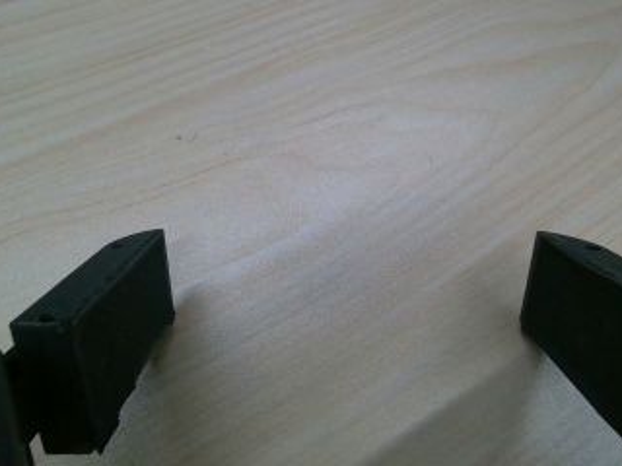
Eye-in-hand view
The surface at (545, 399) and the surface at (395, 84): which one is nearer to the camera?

The surface at (545, 399), I think.

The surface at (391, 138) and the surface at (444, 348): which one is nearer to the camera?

The surface at (444, 348), I think.

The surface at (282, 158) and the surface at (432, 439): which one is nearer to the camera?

The surface at (432, 439), I think.

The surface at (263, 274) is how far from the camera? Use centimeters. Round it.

The camera is 11 centimetres from the surface at (263, 274).

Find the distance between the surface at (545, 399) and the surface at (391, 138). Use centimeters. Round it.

roughly 8 centimetres

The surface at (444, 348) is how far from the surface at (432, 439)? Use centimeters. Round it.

2 centimetres

